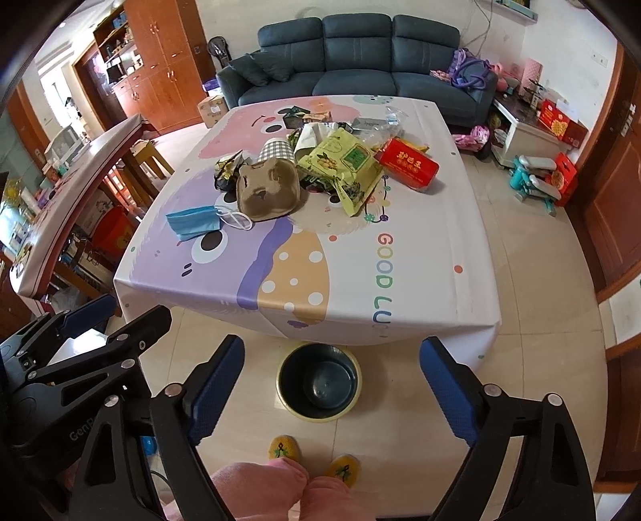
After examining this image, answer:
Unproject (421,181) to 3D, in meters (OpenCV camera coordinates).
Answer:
(0.138, -0.143, 0.337)

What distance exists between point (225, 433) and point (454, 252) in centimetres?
97.8

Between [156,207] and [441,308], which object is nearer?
[441,308]

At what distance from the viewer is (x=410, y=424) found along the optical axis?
28.62 inches

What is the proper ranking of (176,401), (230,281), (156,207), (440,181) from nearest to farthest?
(176,401) < (230,281) < (440,181) < (156,207)

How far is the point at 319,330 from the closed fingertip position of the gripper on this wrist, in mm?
212

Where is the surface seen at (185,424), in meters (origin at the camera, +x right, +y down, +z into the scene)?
(-0.050, 0.051, 0.063)

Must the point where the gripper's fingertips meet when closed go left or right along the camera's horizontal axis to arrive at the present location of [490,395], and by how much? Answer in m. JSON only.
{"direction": "right", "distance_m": 0.060}

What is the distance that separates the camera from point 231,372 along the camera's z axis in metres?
0.10

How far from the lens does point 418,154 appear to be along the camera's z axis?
32.2cm

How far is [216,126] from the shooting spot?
0.58 metres

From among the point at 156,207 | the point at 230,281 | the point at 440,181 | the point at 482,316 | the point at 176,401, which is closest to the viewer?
the point at 176,401

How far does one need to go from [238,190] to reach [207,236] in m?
0.09

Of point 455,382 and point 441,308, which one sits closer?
point 455,382

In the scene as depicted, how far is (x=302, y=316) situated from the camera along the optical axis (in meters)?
0.30

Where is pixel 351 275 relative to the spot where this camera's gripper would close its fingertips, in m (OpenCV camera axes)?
(0.024, -0.037, 0.171)

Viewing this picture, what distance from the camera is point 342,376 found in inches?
32.81

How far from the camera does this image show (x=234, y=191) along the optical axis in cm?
40.3

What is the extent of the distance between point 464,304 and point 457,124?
5.689 ft

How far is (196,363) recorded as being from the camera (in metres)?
0.90

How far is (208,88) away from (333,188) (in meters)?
2.54

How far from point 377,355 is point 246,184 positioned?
0.74 metres

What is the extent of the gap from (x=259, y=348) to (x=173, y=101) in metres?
2.88

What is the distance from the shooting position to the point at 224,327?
3.179ft

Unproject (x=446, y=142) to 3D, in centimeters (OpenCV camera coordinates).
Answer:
(25.0, -29.0, 43.4)

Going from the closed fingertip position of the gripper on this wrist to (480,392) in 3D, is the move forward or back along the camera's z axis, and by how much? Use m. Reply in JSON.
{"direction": "back", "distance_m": 0.055}
